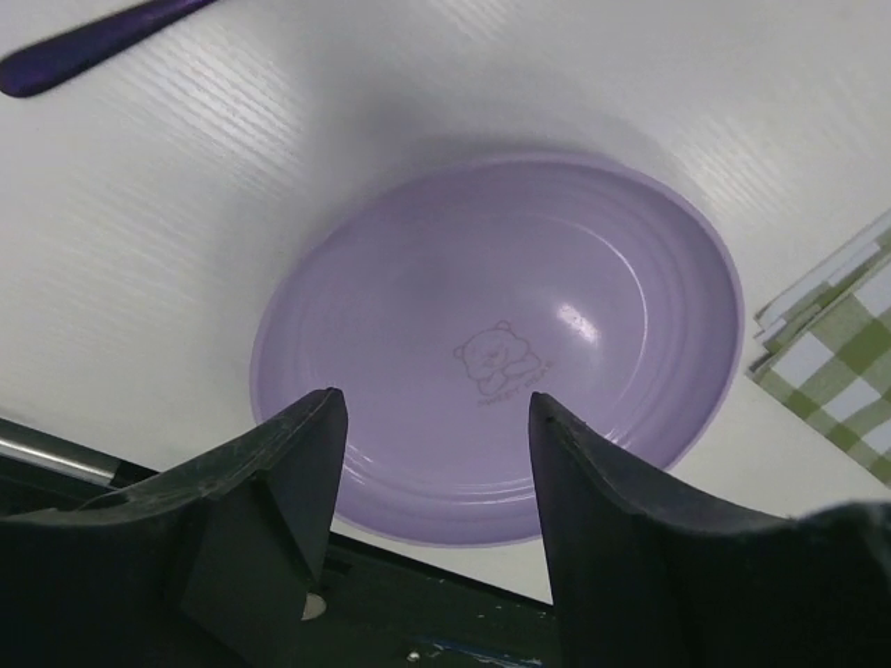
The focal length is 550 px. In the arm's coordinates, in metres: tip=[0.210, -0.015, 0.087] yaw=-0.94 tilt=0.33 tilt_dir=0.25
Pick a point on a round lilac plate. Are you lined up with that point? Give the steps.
Round lilac plate: at (496, 281)
Where the gripper would land: (411, 275)
Offset right in the image ≈ 0.034 m
Offset up in the image ≈ -0.005 m
Image right, in the arm's axes = (cos(yaw), sin(yaw)) = (cos(-0.94), sin(-0.94)) = (0.590, -0.808)
Image up, in the arm's axes = (-sin(yaw), cos(yaw)) = (0.808, 0.590)
Move = offset right * image right + offset up * image up = 0.034 * (0.590, -0.808) + (-0.005) * (0.808, 0.590) = (0.016, -0.030) m
Goal = tip + move = (0.210, -0.015) + (0.016, -0.030) = (0.226, -0.045) m
Length of the move = sqrt(0.016^2 + (-0.030)^2) = 0.034 m
Lined up (within 0.02 m)? 0.034 >= 0.02, so no
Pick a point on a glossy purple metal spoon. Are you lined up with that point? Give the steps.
Glossy purple metal spoon: at (42, 66)
Where the gripper would land: (411, 275)
Offset right in the image ≈ -0.106 m
Offset up in the image ≈ 0.076 m
Image right, in the arm's axes = (cos(yaw), sin(yaw)) = (cos(-0.94), sin(-0.94)) = (0.590, -0.808)
Image up, in the arm's axes = (-sin(yaw), cos(yaw)) = (0.808, 0.590)
Move = offset right * image right + offset up * image up = -0.106 * (0.590, -0.808) + 0.076 * (0.808, 0.590) = (-0.001, 0.130) m
Goal = tip + move = (0.210, -0.015) + (-0.001, 0.130) = (0.209, 0.115) m
Length of the move = sqrt((-0.001)^2 + 0.130^2) = 0.130 m
Lined up (within 0.02 m)? 0.130 >= 0.02, so no
